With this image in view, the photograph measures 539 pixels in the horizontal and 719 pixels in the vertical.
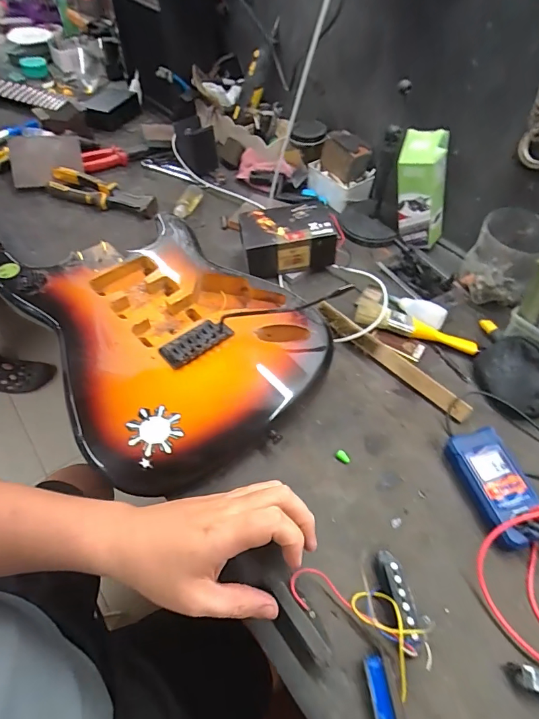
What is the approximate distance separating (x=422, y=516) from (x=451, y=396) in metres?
0.145

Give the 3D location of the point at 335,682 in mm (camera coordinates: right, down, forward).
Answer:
(53, 262, 328)

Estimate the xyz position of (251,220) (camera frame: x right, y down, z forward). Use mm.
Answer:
(-27, -205, 597)

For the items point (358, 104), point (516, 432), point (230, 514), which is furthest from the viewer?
point (358, 104)

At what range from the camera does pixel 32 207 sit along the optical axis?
725mm

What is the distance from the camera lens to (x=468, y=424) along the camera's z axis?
1.554 ft

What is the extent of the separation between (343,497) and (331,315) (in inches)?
9.46

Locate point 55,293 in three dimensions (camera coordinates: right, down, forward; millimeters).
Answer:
(-276, -85, 522)

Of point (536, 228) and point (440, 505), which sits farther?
point (536, 228)

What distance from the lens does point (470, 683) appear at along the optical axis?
13.03 inches

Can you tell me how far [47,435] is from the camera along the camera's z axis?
1.459m

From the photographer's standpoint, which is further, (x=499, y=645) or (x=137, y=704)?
(x=137, y=704)

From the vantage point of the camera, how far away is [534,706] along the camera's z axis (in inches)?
12.62

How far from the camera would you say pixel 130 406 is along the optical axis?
0.424 metres

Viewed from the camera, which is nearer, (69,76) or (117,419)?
(117,419)

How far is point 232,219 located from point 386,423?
438mm

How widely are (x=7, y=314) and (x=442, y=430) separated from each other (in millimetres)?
1353

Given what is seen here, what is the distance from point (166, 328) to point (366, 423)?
0.903ft

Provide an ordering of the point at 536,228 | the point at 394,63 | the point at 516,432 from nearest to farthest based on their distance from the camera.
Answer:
the point at 516,432
the point at 536,228
the point at 394,63

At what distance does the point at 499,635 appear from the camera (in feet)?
1.134

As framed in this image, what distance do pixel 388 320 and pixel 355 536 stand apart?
0.275m

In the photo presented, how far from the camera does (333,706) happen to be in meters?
0.320

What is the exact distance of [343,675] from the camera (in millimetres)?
331
